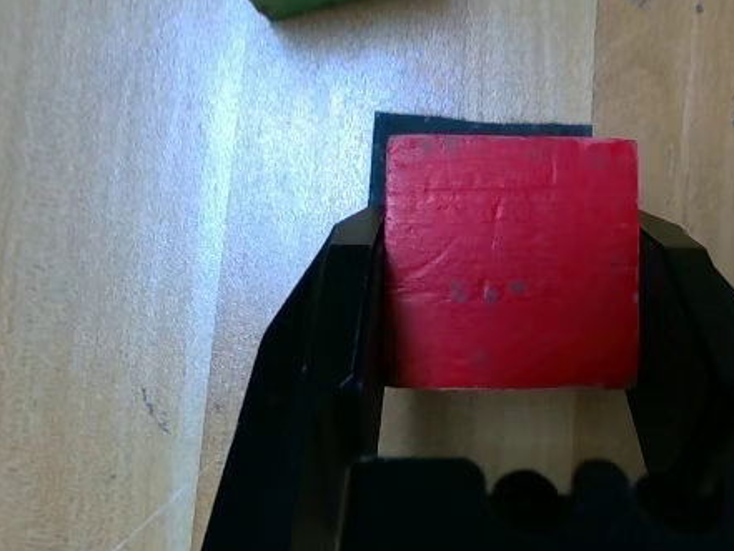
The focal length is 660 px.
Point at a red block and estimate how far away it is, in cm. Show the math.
Location: (511, 233)
Edge pixels: (388, 261), (638, 261)
Apparent size = 638 - 388 = 250 px
Physical size: about 4.1 cm
Distance = focal length * physical size / apparent size = 660 * 4.1 / 250 = 10.8 cm
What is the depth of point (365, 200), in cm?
14.9
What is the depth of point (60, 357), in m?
0.14
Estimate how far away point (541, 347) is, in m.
0.11
